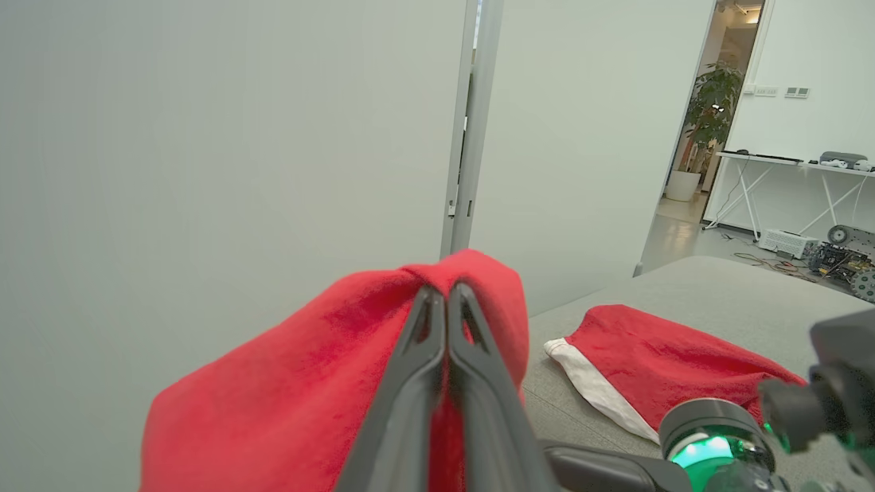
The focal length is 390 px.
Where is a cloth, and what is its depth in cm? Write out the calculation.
Location: (643, 363)
Endpoints: (644, 437), (689, 327)
Apparent span = sqrt((689 - 644)**2 + (437 - 327)**2) = 119 px
Physical span ~ 13.5 cm
Depth = focal length * physical span / apparent span = 390 * 13.5 / 119 = 44.2 cm
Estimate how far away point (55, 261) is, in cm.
40.9
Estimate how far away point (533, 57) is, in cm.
78.5
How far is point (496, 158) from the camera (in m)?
0.810
